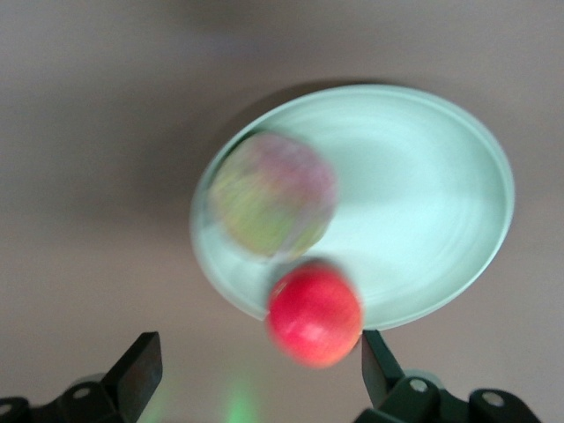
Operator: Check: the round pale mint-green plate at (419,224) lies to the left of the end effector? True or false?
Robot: false
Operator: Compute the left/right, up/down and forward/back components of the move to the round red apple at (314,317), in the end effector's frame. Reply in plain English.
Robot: In the end effector's own frame, reaching the round red apple at (314,317) takes a move of 3.4 cm to the right, 2.9 cm down and 8.7 cm forward.
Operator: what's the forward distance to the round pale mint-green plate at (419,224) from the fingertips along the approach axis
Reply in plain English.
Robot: Something like 10.5 cm.
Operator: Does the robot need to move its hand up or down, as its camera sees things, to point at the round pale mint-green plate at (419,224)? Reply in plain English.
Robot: That's a move up.
